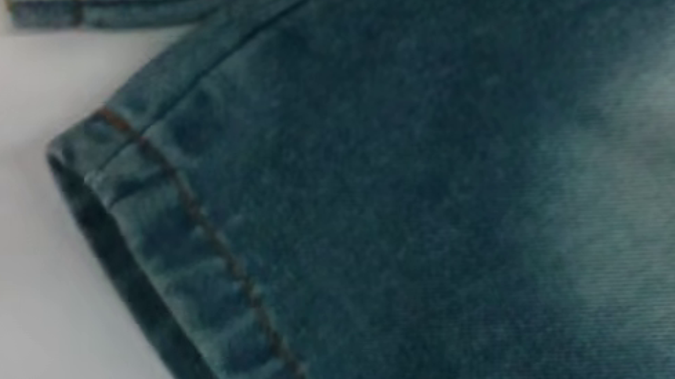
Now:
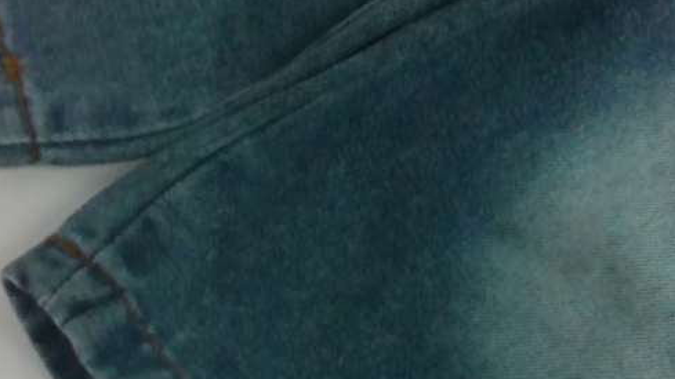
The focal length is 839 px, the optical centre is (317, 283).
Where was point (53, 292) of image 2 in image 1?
[100, 169]
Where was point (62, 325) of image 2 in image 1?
[110, 207]
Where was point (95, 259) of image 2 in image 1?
[145, 135]
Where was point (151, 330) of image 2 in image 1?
[204, 212]
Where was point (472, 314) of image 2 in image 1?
[547, 208]
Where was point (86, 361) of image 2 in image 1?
[133, 247]
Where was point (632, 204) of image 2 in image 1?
out of view
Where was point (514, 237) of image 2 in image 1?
[597, 124]
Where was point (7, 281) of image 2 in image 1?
[52, 157]
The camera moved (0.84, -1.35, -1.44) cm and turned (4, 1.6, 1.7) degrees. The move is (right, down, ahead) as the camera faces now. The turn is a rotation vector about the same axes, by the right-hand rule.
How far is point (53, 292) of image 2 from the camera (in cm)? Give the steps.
Match in image 1: (100, 169)
Lens distortion: small
Without the rotation = (100, 169) rotated by (-4, -1.6, -1.7) degrees = (74, 234)
Shift in y = 234 - 292 = -58 px
Pixels from centre = 234 - 283 = -49 px
Depth = (focal length · move down - pixels from centre · move ahead) / shift = (839 · (-1.35) - (-49) · (-1.44)) / (-58) = (-1132.65 - 70.56) / (-58) = -1203.21 / (-58) = 20.7 cm
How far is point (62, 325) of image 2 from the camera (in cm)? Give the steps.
Match in image 1: (110, 207)
Lens distortion: small
Without the rotation = (110, 207) rotated by (-4, -1.6, -1.7) degrees = (84, 272)
Shift in y = 272 - 325 = -53 px
Pixels from centre = 272 - 283 = -11 px
Depth = (focal length · move down - pixels from centre · move ahead) / shift = (839 · (-1.35) - (-11) · (-1.44)) / (-53) = (-1132.65 - 15.84) / (-53) = -1148.49 / (-53) = 21.7 cm
